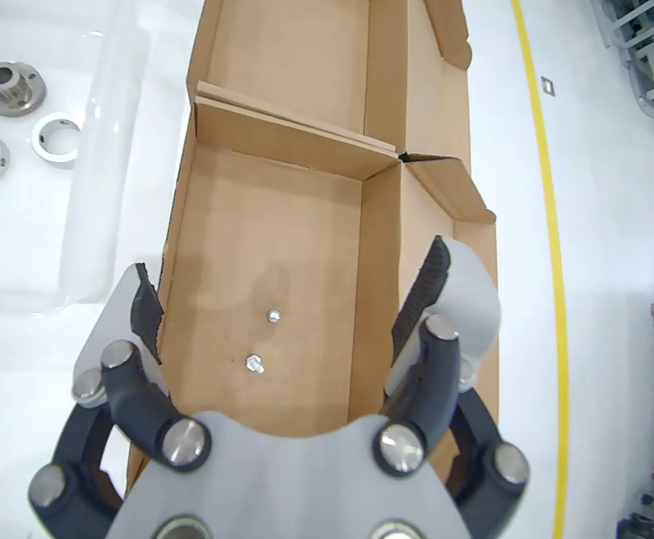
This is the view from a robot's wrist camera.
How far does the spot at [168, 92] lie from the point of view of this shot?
27.5 cm
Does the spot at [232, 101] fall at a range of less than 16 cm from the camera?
no
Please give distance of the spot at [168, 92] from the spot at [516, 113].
209.9 cm
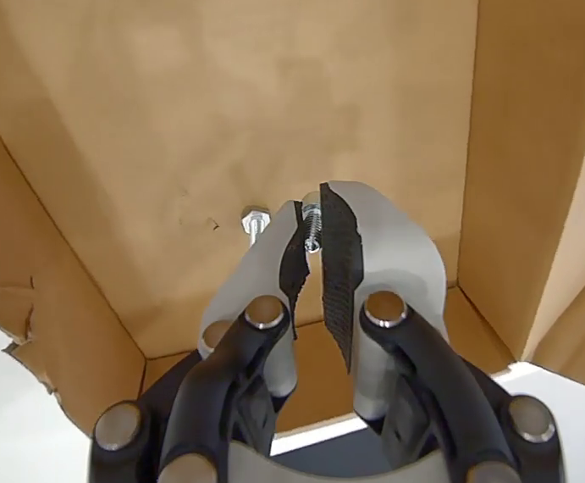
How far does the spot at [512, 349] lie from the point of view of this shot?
21.3 cm
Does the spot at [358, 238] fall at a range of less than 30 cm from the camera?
yes
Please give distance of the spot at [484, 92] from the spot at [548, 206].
5.8 cm
